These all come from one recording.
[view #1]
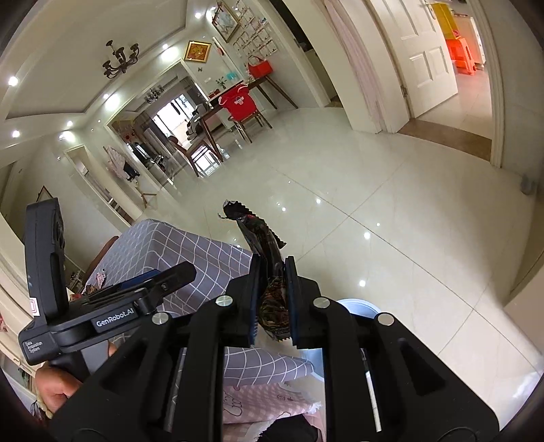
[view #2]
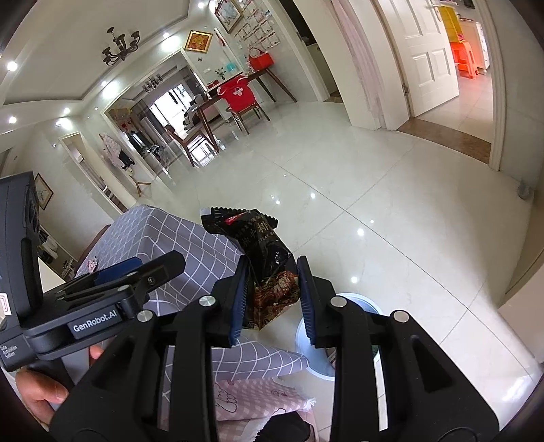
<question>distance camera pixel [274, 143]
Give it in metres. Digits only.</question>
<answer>2.06</answer>
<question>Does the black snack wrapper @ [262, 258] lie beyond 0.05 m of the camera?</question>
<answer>yes</answer>
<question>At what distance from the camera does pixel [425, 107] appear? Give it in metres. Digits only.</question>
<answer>1.20</answer>
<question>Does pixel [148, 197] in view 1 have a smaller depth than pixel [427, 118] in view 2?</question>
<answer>no</answer>
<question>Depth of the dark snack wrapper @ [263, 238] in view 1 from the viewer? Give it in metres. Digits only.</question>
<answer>0.11</answer>
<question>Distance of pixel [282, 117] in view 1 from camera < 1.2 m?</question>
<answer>no</answer>
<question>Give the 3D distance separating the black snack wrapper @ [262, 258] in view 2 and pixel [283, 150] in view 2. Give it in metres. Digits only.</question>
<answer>1.84</answer>
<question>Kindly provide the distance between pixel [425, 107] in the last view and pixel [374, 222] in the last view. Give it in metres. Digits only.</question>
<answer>1.20</answer>
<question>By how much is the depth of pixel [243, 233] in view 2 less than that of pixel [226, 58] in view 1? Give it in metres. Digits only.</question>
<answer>3.20</answer>
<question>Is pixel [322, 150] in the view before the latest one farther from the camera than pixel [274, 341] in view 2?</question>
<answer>yes</answer>
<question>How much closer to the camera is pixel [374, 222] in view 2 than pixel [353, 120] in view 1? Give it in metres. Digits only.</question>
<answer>0.62</answer>
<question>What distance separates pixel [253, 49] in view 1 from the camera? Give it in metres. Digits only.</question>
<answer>2.46</answer>
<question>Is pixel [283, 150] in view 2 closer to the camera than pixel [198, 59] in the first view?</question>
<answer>yes</answer>
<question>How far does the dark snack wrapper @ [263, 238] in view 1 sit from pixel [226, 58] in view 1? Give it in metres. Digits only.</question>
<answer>4.53</answer>
